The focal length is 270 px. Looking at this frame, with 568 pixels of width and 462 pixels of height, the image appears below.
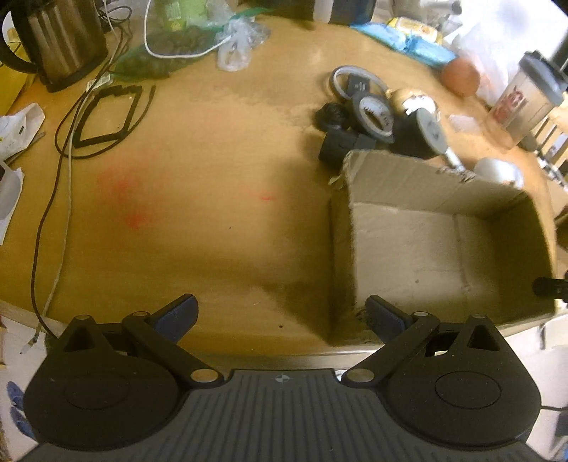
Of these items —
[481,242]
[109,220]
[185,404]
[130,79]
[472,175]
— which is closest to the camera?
[185,404]

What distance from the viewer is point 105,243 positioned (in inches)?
8.39

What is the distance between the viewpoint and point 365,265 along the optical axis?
0.22 meters

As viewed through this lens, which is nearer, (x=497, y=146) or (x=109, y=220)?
(x=109, y=220)

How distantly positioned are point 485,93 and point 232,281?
1.919 ft

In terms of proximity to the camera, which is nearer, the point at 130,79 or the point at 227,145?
the point at 227,145

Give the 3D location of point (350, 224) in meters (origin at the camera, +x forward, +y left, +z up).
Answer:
(0.162, -0.043, 0.008)

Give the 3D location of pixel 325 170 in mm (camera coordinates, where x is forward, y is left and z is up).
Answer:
(261, -45, 68)

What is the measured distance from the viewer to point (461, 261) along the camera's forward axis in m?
0.23

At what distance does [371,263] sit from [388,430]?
0.19 meters

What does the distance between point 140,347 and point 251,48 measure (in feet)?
1.40

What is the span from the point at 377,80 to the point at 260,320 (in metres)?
0.34

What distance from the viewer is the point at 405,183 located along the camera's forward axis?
0.21 metres

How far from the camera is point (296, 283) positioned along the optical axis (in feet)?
0.71

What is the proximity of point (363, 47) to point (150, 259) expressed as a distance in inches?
19.29

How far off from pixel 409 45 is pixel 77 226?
62.4cm

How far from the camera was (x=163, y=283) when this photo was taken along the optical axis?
20.6 cm

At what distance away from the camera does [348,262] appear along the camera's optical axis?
0.16 metres

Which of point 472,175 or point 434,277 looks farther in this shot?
point 434,277

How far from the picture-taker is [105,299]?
0.638 ft

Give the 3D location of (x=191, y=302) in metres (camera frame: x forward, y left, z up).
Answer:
(0.125, 0.045, -0.033)

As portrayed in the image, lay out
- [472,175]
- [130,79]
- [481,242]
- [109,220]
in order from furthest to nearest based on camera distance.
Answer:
[130,79]
[481,242]
[109,220]
[472,175]

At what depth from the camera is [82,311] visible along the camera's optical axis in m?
0.19
